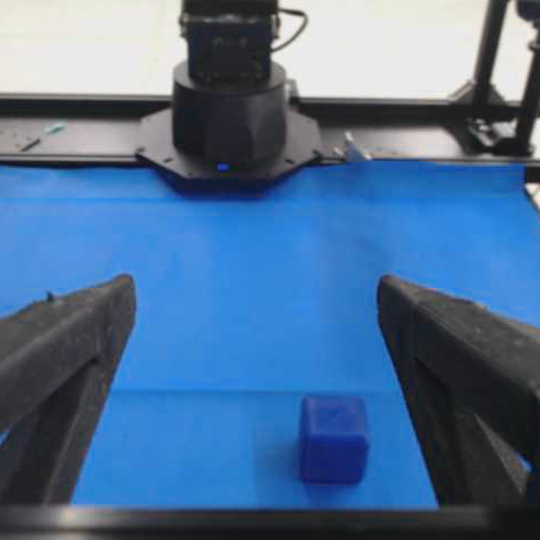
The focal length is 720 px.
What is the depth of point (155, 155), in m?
0.73
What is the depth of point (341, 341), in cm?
54.5
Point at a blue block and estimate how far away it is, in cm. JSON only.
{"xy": [334, 440], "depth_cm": 41.4}
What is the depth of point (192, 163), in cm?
71.8
